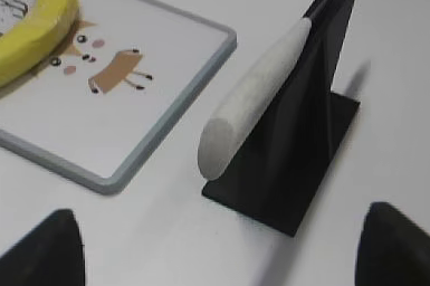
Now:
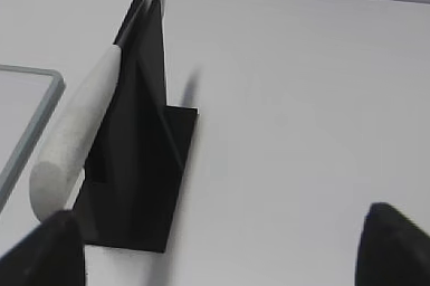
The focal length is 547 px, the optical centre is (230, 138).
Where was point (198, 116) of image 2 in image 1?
[359, 109]
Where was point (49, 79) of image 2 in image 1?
[225, 36]
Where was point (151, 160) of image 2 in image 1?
[304, 141]
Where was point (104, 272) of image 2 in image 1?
[233, 235]
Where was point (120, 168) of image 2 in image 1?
[277, 142]
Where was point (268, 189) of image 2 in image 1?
[417, 205]
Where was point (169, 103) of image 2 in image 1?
[333, 90]
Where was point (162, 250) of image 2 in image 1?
[292, 234]
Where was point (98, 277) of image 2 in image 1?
[227, 239]
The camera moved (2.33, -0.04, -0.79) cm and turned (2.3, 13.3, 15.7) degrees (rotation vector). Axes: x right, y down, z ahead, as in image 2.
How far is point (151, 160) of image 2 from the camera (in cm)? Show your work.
Same point in image 1: (304, 141)
Lens distortion: small
Without the rotation = (304, 141) rotated by (-2.3, -13.3, -15.7) degrees = (179, 160)
Parallax in x = 179 - 151 = 28 px
Pixels from centre = 179 - 230 = -51 px
Depth = (focal length · move right - pixels from centre · move ahead) / parallax = (547 · 2.33 - (-51) · (-0.79)) / 28 = (1274.51 - 40.29) / 28 = 1234.22 / 28 = 44.1 cm
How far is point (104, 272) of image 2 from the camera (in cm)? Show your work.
Same point in image 1: (233, 235)
Lens distortion: small
Without the rotation = (233, 235) rotated by (-2.3, -13.3, -15.7) degrees = (135, 273)
Parallax in x = 135 - 104 = 31 px
Pixels from centre = 135 - 230 = -95 px
Depth = (focal length · move right - pixels from centre · move ahead) / parallax = (547 · 2.33 - (-95) · (-0.79)) / 31 = (1274.51 - 75.05) / 31 = 1199.46 / 31 = 38.7 cm
